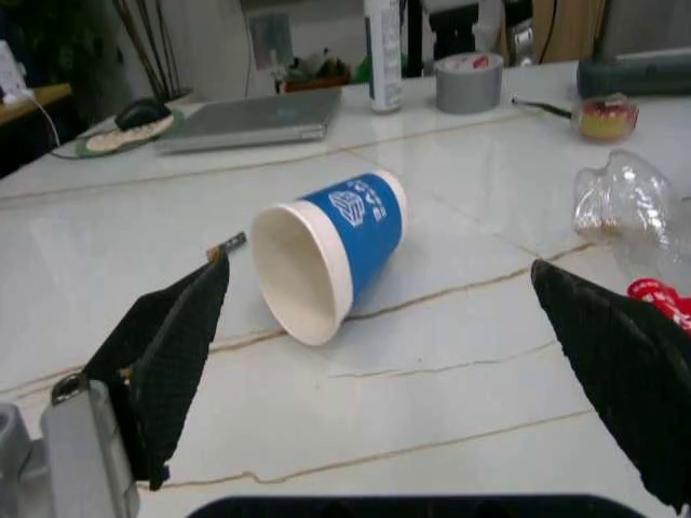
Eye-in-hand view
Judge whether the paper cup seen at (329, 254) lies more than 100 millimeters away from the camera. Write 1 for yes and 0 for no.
1
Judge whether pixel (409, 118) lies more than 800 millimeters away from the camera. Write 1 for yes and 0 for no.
0
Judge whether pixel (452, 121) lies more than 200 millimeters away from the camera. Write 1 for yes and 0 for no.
1
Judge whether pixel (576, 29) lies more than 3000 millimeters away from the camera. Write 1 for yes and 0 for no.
0
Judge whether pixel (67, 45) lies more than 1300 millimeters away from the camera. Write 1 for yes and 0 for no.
1
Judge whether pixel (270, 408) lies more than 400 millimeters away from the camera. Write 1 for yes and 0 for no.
0
